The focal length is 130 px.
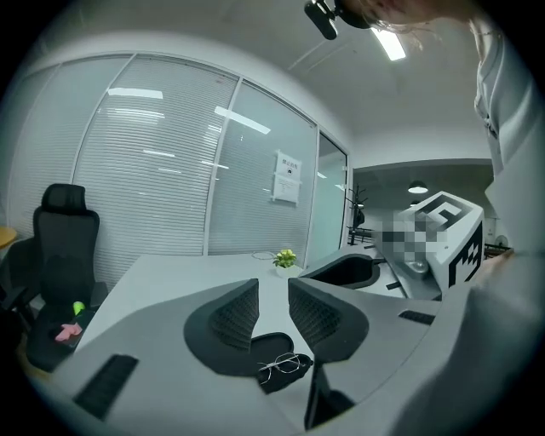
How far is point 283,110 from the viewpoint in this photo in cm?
113.3

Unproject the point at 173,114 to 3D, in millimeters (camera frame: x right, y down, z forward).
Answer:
(-698, -721, 613)

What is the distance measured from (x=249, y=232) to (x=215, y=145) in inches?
28.86

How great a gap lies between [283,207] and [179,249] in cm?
92.3

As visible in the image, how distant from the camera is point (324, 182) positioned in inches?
64.63

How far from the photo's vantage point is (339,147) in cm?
179.7

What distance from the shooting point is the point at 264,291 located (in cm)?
51.2

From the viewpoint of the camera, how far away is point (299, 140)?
1273 mm

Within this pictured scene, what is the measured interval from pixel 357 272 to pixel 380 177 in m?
3.490

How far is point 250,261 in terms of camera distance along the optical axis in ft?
2.779

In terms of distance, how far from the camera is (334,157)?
1.776 m

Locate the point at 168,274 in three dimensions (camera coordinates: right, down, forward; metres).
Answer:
(-0.497, 0.271, 0.479)

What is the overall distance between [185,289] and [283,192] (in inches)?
41.15

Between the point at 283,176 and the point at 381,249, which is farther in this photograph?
the point at 283,176

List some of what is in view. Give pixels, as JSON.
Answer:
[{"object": "glasses case", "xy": [271, 344]}]

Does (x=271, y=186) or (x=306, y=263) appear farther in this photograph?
(x=306, y=263)

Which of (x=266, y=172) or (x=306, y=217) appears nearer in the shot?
(x=266, y=172)

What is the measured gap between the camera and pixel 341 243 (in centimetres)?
199.1
